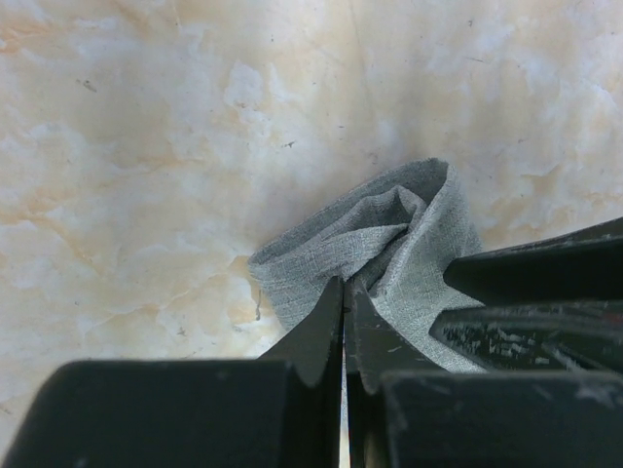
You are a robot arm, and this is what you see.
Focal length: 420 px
What's the depth of point 324,302 in this frame (inches)? Digits only.
4.6

Point 577,59 closer than 5 inches to the lens?
Nope

depth of point 506,175
Answer in inches. Digits only.
8.2

Tell me how far into the scene point 620,358 sits, measured from the camera. Answer in inches. Digits only.
4.0

Q: distance between point 506,175 and point 620,358 (inches)? Digits only.
4.8

Which one is closer to the lens, point 166,226 or point 493,358, in this image?
point 493,358

What's the distance between point 324,302 and point 577,59 (inches)? Digits only.
7.7

